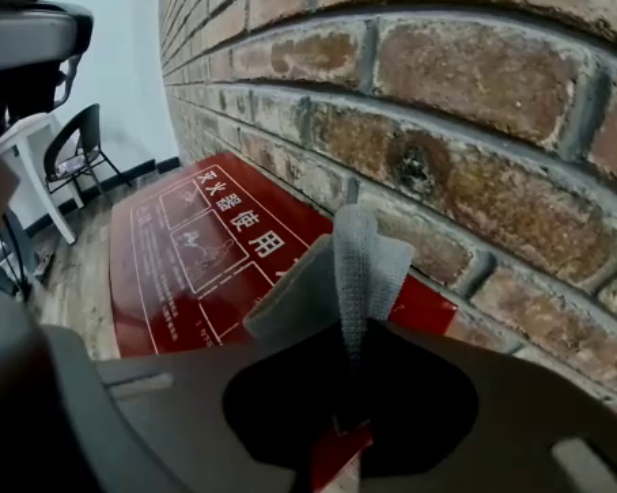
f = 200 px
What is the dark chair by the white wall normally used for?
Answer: It is normally used for sitting on.
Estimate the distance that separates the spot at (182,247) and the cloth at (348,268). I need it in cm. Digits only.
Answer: 14.7
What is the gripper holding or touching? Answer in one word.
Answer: Cloth
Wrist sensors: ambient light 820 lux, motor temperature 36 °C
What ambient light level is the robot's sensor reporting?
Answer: The sensor is reporting an ambient light level of 820 lux.
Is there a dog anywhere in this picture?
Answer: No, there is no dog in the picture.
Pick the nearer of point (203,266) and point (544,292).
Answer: point (544,292)
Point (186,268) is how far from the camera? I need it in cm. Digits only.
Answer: 15.7
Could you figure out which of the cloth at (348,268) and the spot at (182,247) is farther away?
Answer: spot at (182,247)
